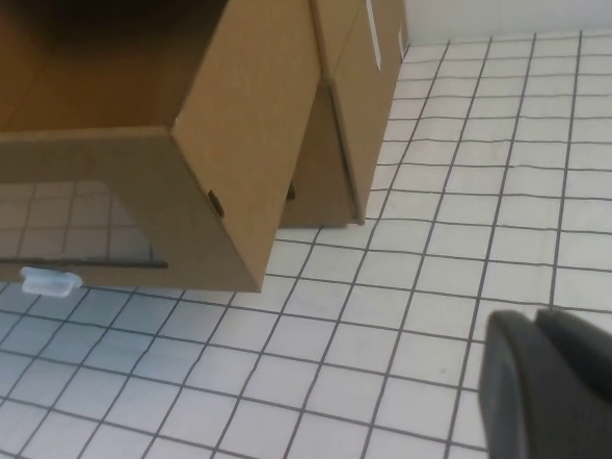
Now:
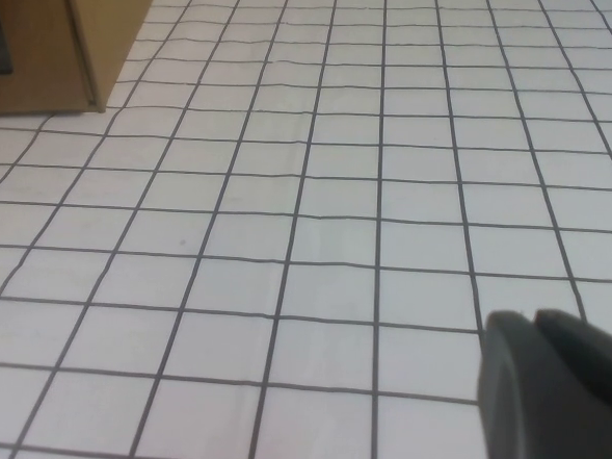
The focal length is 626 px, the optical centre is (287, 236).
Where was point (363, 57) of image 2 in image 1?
[607, 161]
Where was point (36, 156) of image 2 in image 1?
[314, 270]
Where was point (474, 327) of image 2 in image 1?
out of view
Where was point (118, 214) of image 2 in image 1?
[386, 335]
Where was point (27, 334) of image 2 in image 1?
[328, 448]
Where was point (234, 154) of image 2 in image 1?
[482, 275]
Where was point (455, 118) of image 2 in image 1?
out of view
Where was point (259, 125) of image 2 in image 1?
[504, 242]
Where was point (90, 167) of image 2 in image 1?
[358, 283]
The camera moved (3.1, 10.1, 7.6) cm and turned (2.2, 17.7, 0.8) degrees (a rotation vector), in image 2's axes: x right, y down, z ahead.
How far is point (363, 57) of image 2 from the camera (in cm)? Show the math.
In image 1: (607, 161)
Lens distortion: small
Corrected for the turn = (607, 161) rotated by (-2.2, -17.7, -0.8) degrees = (389, 189)
Parallax in y = 189 - 57 = 132 px
Pixels from centre = 189 - 236 = -47 px
Depth = (focal length * move down - pixels from centre * move ahead) / parallax = (626 * 10.1 - (-47) * 7.6) / 132 = (6322.6 - (-357.2)) / 132 = 6679.8 / 132 = 50.6 cm
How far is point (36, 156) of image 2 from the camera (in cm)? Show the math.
In image 1: (314, 270)
Lens distortion: small
Corrected for the turn = (314, 270) rotated by (-2.2, -17.7, -0.8) degrees = (117, 297)
Parallax in y = 297 - 156 = 141 px
Pixels from centre = 297 - 236 = 61 px
Depth = (focal length * move down - pixels from centre * move ahead) / parallax = (626 * 10.1 - 61 * 7.6) / 141 = (6322.6 - 463.6) / 141 = 5859 / 141 = 41.6 cm
